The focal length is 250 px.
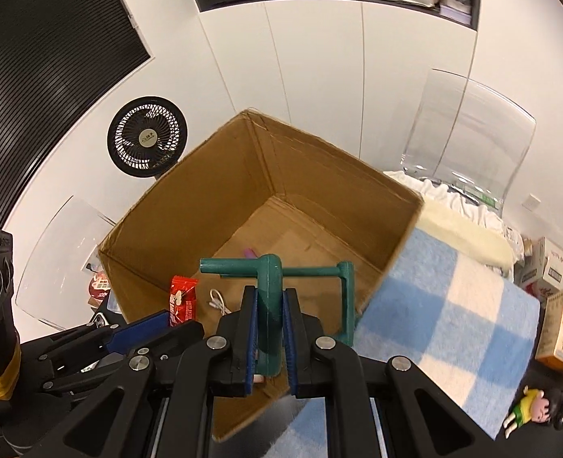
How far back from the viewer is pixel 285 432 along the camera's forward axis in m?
0.296

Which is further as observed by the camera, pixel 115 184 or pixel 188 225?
pixel 115 184

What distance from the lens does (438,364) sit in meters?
0.303

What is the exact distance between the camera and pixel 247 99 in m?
1.357

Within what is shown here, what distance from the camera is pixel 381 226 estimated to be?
31.5 centimetres

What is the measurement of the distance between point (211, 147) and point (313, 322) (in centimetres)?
29.6

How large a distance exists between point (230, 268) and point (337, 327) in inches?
10.63

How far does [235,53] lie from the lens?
1069mm

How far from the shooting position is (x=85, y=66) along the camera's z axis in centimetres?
61.8

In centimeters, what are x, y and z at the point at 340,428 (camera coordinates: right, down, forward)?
(1.5, 4.6, 4.4)

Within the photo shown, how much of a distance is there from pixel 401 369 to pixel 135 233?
1.097 ft

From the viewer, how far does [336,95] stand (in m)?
1.031

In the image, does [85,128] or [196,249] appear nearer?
[196,249]

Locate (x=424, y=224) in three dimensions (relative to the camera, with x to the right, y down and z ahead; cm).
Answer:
(44.9, -1.3, 69.3)

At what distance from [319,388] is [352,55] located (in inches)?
43.01

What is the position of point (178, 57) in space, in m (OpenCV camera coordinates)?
(-0.511, -0.884, 0.979)

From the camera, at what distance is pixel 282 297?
114 mm

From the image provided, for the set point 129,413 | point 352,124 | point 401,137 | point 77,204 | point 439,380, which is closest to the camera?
point 129,413

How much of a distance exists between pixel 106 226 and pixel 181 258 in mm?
489

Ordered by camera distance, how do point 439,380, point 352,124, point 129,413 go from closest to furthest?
point 129,413 → point 439,380 → point 352,124

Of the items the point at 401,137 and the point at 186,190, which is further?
the point at 401,137

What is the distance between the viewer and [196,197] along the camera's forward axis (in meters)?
0.354

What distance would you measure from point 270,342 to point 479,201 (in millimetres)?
976
